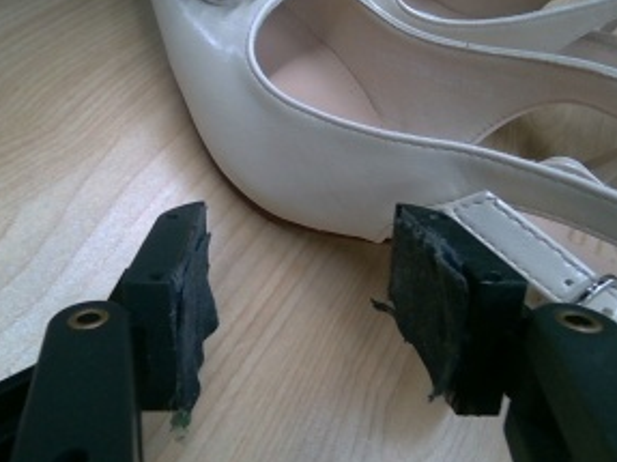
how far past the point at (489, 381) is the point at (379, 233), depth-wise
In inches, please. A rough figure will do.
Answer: About 2 inches.
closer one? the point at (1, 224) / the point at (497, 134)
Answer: The point at (1, 224).
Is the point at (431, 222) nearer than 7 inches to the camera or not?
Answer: Yes.
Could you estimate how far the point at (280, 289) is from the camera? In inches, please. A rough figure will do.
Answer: About 6 inches.
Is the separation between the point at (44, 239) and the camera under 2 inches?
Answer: No.
